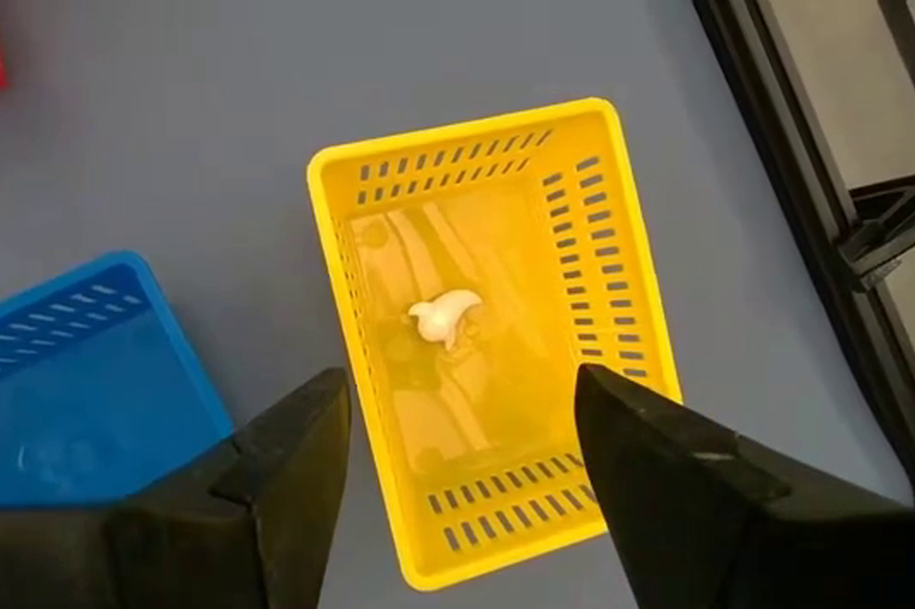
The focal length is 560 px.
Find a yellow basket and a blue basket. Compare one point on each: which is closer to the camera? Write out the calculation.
Yellow basket: pixel (486, 206), depth ≈ 24.9 cm
Blue basket: pixel (47, 403), depth ≈ 21.8 cm
Depths: 21.8 < 24.9
Closer to the camera: blue basket
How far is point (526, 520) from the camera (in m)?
0.21
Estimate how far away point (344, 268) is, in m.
0.20
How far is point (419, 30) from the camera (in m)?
0.25
